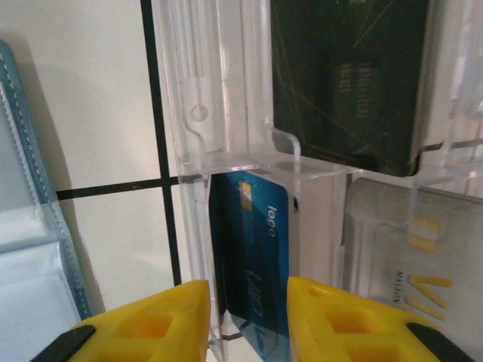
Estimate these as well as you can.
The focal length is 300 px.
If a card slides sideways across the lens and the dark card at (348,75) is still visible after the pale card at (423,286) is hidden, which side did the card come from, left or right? Right.
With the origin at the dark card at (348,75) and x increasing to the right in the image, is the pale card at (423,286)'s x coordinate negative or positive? Positive.
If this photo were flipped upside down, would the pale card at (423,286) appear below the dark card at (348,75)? No.
